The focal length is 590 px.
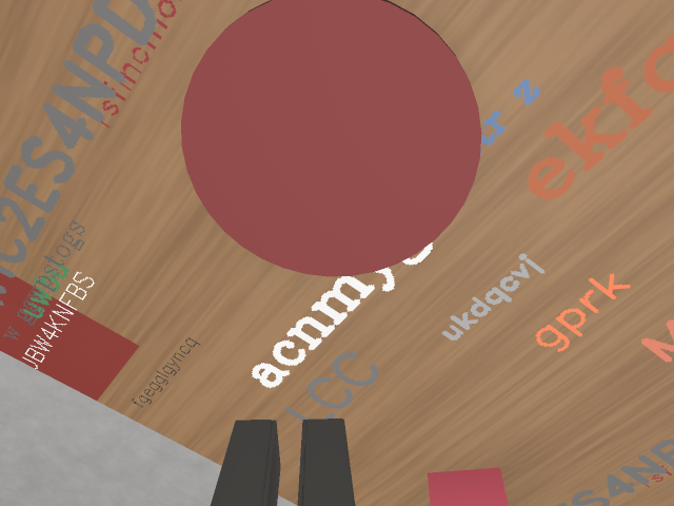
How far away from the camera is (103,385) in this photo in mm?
272

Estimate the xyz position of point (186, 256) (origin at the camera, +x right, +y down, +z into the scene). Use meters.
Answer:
(-0.059, 0.001, 0.233)

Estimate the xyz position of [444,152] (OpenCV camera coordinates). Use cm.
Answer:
(3.6, -3.4, 20.0)

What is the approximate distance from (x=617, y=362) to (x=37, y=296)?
0.799ft

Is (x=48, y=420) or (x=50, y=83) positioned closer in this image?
(x=50, y=83)

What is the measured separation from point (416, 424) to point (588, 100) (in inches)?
6.23

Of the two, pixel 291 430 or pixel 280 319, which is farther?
pixel 291 430

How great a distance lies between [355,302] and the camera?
24.0cm

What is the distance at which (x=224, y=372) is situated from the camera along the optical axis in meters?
0.264

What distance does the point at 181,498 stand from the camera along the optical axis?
1.829 m

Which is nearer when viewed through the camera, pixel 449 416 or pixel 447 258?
pixel 447 258

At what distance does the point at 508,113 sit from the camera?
196 mm

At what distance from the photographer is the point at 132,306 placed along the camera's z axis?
0.247m

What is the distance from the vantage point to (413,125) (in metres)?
0.196

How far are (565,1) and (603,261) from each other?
0.317ft

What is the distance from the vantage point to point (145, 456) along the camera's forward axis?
1.737 meters

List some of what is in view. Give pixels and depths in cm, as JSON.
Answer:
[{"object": "coaster", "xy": [331, 134], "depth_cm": 19.9}]

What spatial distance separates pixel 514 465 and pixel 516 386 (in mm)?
52
